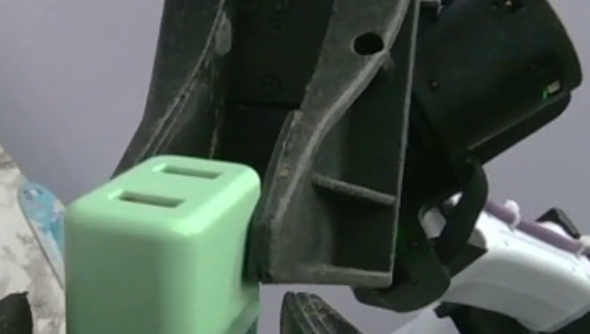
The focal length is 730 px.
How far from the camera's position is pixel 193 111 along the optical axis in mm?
188

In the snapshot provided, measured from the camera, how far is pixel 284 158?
0.517 ft

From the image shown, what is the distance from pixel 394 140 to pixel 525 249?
0.882 ft

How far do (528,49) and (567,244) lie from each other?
0.264 m

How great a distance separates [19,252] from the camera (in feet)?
2.351

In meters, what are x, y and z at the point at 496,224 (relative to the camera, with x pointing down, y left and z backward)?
(0.033, -0.113, -0.432)

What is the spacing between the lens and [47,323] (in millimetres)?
688

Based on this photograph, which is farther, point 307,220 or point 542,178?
point 542,178

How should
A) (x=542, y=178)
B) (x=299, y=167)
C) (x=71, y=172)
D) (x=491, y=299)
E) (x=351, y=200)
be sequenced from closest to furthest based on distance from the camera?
1. (x=299, y=167)
2. (x=351, y=200)
3. (x=491, y=299)
4. (x=542, y=178)
5. (x=71, y=172)

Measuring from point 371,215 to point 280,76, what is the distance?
0.053 m

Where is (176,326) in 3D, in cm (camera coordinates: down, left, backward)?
(2.7, 2.0, -11.9)

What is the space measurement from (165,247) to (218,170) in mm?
31

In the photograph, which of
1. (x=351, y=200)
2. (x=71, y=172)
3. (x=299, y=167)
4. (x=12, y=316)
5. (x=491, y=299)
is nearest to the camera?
(x=12, y=316)

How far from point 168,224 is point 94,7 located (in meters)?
0.752

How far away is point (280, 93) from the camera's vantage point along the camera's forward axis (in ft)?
0.734

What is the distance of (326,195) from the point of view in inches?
7.23

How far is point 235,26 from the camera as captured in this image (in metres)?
0.230

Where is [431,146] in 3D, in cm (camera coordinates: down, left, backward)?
(-0.8, -5.4, -31.0)

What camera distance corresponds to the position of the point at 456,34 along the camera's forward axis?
28.9cm

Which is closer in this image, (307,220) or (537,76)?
(307,220)

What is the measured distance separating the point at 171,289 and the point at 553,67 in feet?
0.681

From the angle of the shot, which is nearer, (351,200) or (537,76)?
(351,200)

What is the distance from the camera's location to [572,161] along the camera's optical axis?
2.600 ft
